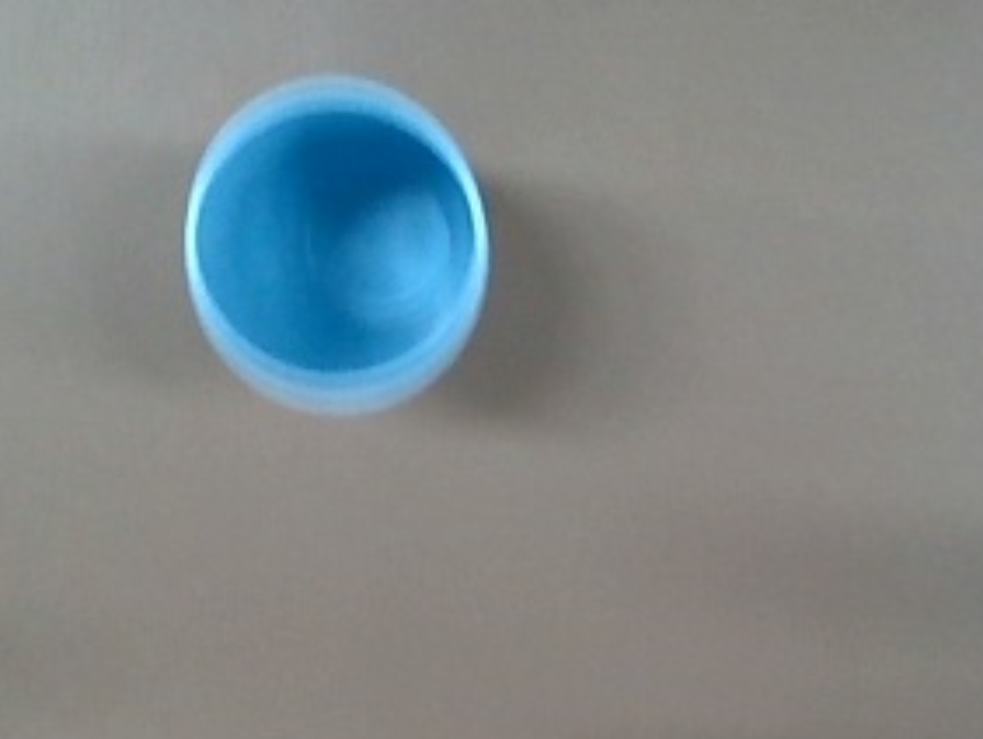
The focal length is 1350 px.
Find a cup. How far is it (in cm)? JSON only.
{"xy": [339, 245], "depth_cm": 43.9}
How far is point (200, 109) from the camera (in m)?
0.433
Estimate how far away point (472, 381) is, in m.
0.449
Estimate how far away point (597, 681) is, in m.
0.470
